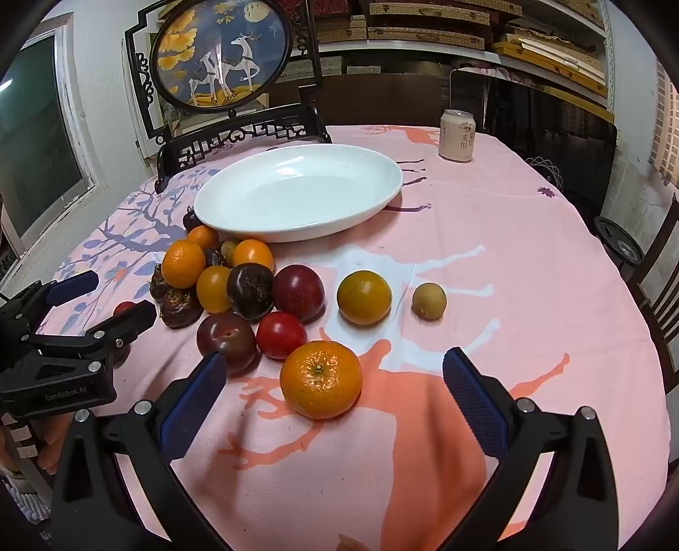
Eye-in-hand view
Operator: Estimate the camera's range to point (149,228). Measure in centimetres. Just the number.
Robot: 32.8
Operator: is the camera less than 6 centimeters away from point (276,336)
Robot: No
Operator: Now find how far point (153,316) is from point (474,361). Measure in centimetres. Just the number.
Robot: 20.9
Operator: depth from camera for point (153,316)
Measure in centimetres. Just the number.
Robot: 13.7
Operator: Quick check: how far is point (415,108) from point (276,336) in centimetres? Just the number.
Robot: 117.7
Operator: the depth at point (265,435) in centimetres? Just the number.
Robot: 12.6
